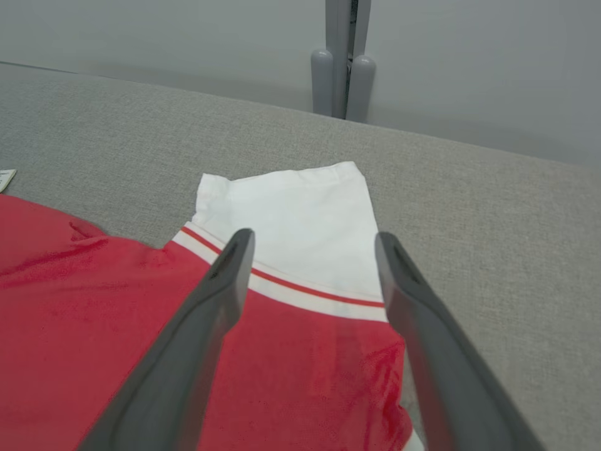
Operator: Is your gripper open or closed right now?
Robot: My gripper is open.
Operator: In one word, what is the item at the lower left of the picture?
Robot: Cloth
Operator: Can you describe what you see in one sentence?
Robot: A red and white piece of fabric with a striped band lies on a grey surface in front of my gripper, with a pale wall and some grey upright parts behind it.
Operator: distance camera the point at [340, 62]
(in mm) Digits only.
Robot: 497
